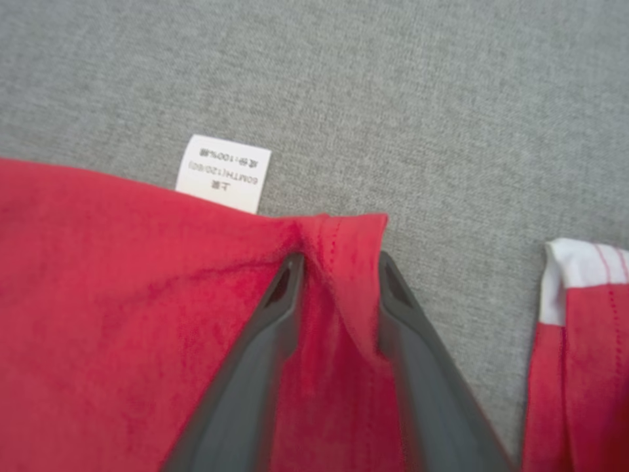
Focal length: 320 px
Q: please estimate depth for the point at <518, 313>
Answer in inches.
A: 3.8 in
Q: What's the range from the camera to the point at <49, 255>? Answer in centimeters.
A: 10.9 cm
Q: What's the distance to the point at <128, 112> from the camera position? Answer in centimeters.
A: 10.7 cm
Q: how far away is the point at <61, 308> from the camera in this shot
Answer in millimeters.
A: 106 mm
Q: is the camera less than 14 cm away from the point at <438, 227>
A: yes
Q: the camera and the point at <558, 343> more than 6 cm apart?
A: yes
